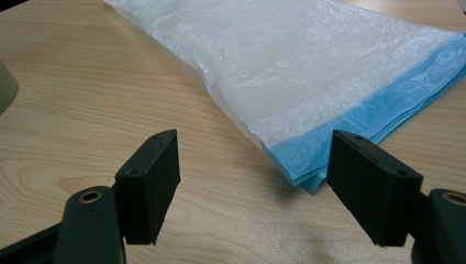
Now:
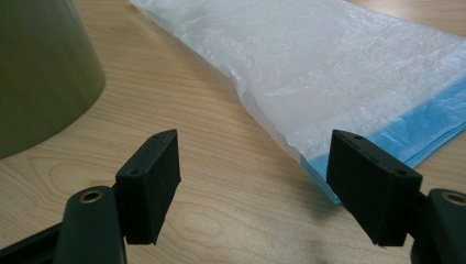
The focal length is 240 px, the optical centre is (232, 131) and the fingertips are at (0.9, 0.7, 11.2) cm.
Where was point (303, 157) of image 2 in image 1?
[264, 144]
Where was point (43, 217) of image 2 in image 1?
[11, 217]
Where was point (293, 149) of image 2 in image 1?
[255, 136]
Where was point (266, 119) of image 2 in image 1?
[231, 109]
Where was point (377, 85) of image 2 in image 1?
[341, 72]
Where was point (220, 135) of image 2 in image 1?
[190, 128]
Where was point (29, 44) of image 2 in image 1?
out of view
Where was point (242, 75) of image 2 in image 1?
[211, 68]
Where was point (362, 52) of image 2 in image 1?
[328, 41]
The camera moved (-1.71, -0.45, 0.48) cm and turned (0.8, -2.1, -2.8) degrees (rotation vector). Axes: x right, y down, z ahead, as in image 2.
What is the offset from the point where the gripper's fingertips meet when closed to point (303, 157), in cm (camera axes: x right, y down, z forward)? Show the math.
Same point in image 1: (264, 144)
Lens distortion: small
With the camera's turn undone = (264, 144) rotated by (-0.8, 2.1, 2.8) degrees = (272, 149)
Shift in x = 272 - 303 = -31 px
Pixels from centre = 272 - 232 = 40 px
Depth = (focal length * move right - pixels from centre * move ahead) / shift = (240 * (-1.71) - 40 * 0.48) / (-31) = (-410.4 - 19.2) / (-31) = -429.6 / (-31) = 13.9 cm
Right of the camera = (x - centre x) * depth / focal length = (303 - 232) * 13.9 / 240 = 4.1 cm
Down from the camera = (y - centre y) * depth / focal length = (157 - 131) * 13.9 / 240 = 1.5 cm
Offset = (right, down, depth) - fingertips = (4.1, 1.5, 13.9) - (0.9, 0.7, 11.2) = (3.2, 0.8, 2.7) cm
Is that point where the fingertips would close? no
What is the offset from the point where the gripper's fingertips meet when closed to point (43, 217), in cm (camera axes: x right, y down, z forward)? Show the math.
Same point in image 1: (11, 217)
Lens distortion: small
With the camera's turn undone = (11, 217) rotated by (-0.8, 2.1, 2.8) degrees = (22, 208)
Shift in x = 22 - 43 = -21 px
Pixels from centre = 22 - 232 = -210 px
Depth = (focal length * move right - pixels from centre * move ahead) / shift = (240 * (-1.71) - (-210) * 0.48) / (-21) = (-410.4 - (-100.8)) / (-21) = -309.6 / (-21) = 14.7 cm
Right of the camera = (x - centre x) * depth / focal length = (43 - 232) * 14.7 / 240 = -11.6 cm
Down from the camera = (y - centre y) * depth / focal length = (217 - 131) * 14.7 / 240 = 5.3 cm
Offset = (right, down, depth) - fingertips = (-11.6, 5.3, 14.7) - (0.9, 0.7, 11.2) = (-12.5, 4.6, 3.5) cm
Is that point where the fingertips would close? no
